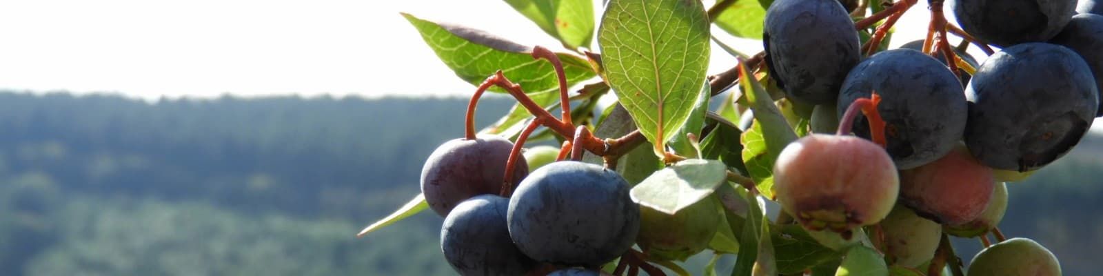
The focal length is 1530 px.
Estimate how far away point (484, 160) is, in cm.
17.9
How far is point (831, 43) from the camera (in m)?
0.156
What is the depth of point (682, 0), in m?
0.163
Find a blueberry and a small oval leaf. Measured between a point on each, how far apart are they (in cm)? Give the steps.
Blueberry: pixel (573, 214), depth ≈ 15.6 cm
Small oval leaf: pixel (680, 185), depth ≈ 14.8 cm
Gap across the image ≈ 1.1 cm
Depth gap = 15.6 − 14.8 = 0.8 cm
Distance = √(gap across the image² + depth gap²) = √(1.1² + 0.8²) = 1.4 cm
